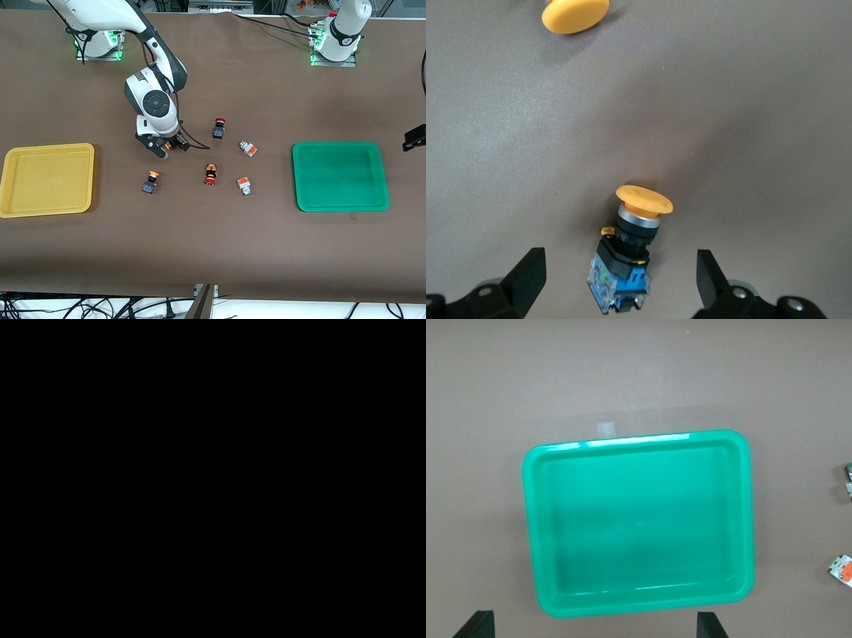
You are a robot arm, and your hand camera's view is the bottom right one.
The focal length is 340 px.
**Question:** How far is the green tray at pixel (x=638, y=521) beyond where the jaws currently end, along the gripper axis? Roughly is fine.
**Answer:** 14 inches

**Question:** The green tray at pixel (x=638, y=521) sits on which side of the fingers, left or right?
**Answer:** right

